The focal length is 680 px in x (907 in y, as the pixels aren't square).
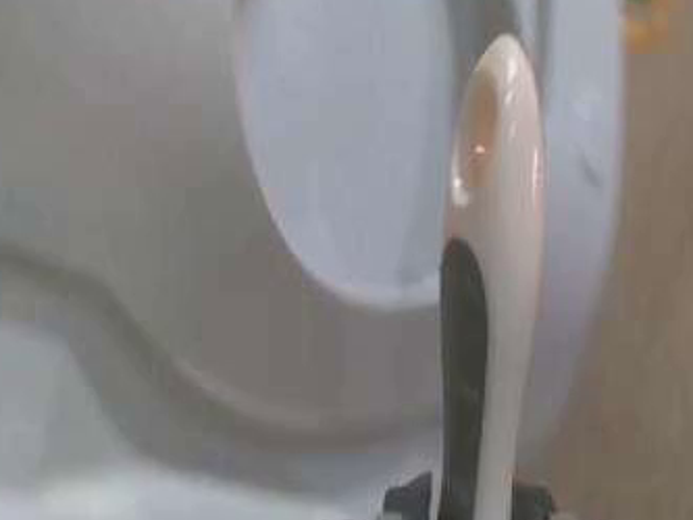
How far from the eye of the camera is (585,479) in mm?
778

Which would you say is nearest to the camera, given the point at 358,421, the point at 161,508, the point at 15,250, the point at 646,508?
the point at 15,250

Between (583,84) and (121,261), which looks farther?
(583,84)

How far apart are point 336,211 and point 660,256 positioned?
19.24 inches

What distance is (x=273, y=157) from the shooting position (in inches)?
16.95

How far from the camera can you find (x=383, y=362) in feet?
1.329

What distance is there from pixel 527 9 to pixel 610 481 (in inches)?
18.78

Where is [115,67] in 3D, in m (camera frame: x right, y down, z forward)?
(-0.095, -0.060, 0.304)

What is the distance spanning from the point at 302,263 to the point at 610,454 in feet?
1.800

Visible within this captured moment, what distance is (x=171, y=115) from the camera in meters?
0.317

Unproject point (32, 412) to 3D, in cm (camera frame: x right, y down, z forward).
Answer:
(-14.4, 5.4, 33.7)

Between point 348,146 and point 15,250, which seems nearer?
point 15,250

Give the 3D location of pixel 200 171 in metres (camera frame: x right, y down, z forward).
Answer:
(-0.066, -0.030, 0.327)

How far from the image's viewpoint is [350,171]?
1.498 feet

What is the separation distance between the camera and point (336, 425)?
422mm

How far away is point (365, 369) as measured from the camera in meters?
0.403

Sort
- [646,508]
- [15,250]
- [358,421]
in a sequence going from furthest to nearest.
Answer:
1. [646,508]
2. [358,421]
3. [15,250]

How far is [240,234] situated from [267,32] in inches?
5.28

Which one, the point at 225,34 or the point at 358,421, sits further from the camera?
the point at 358,421

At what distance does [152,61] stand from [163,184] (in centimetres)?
4.1

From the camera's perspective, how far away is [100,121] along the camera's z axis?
30.7 cm

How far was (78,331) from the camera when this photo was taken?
1.117 feet

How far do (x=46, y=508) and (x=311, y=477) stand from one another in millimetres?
150
